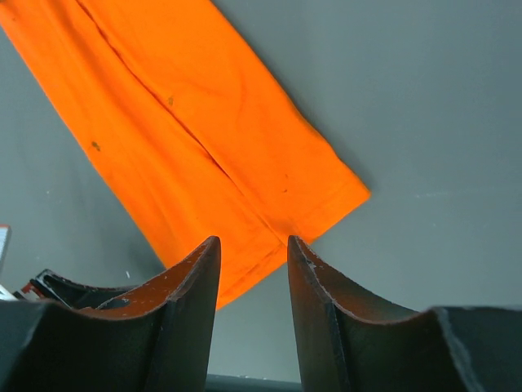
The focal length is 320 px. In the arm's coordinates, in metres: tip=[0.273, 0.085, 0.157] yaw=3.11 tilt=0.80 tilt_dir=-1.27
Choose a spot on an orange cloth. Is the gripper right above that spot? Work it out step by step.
Orange cloth: pixel (185, 124)
Going straight down, the gripper lands at: (306, 203)
Gap right in the picture ~ -0.118 m
Gap up in the picture ~ 0.070 m
Picture right, in the arm's axes = (cos(yaw), sin(yaw)) = (cos(3.11), sin(3.11)) = (-1.000, 0.032)
Picture up, in the arm's axes = (-sin(yaw), cos(yaw)) = (-0.032, -1.000)
Move = gap right * picture right + gap up * picture up = -0.118 * (-1.000, 0.032) + 0.070 * (-0.032, -1.000) = (0.116, -0.074) m
Goal = tip + move = (0.273, 0.085) + (0.116, -0.074) = (0.389, 0.011) m
Distance to move = sqrt(0.116**2 + (-0.074)**2) = 0.138 m
Lined up (within 0.02 m)? 0.138 >= 0.02, so no
